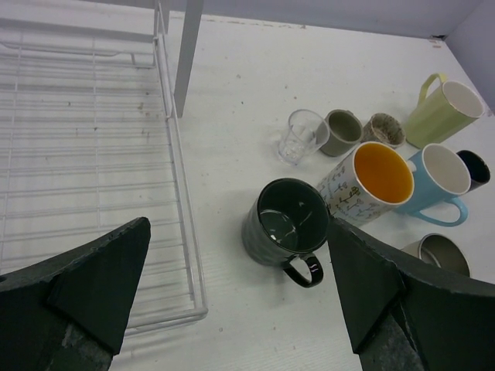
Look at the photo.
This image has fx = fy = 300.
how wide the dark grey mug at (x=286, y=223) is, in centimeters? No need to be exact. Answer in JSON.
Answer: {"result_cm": 9}
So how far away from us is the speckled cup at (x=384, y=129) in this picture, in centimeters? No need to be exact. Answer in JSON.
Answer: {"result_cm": 55}
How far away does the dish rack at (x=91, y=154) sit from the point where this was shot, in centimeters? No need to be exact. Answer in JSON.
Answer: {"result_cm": 39}
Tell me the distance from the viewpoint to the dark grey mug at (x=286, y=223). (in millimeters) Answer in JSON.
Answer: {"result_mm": 418}
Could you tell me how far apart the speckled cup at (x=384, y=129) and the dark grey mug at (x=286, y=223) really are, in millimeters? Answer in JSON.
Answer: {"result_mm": 286}
